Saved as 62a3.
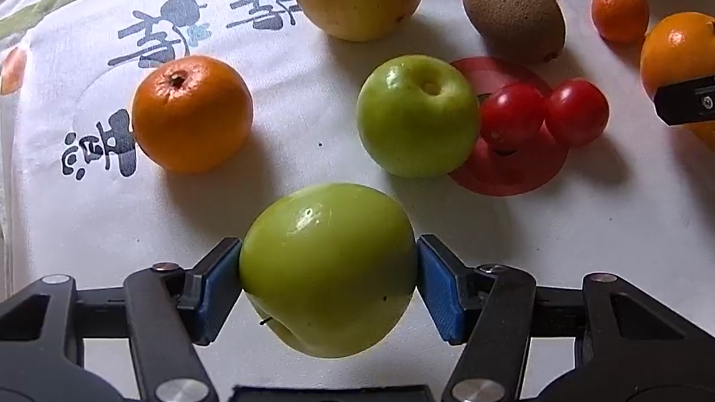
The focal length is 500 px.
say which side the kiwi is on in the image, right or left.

right

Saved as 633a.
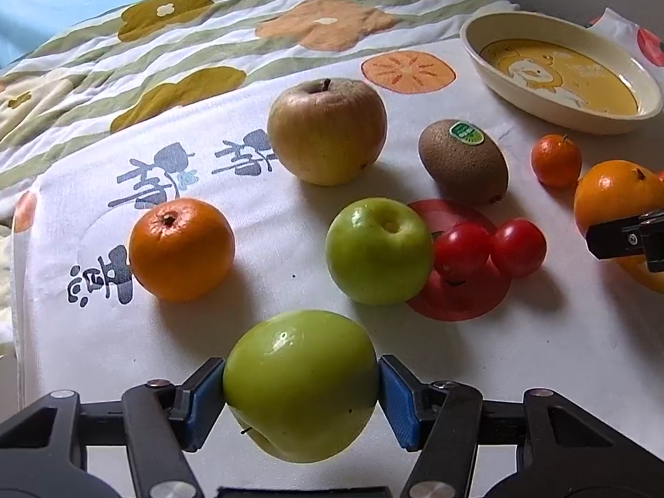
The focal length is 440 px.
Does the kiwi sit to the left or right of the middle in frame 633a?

right

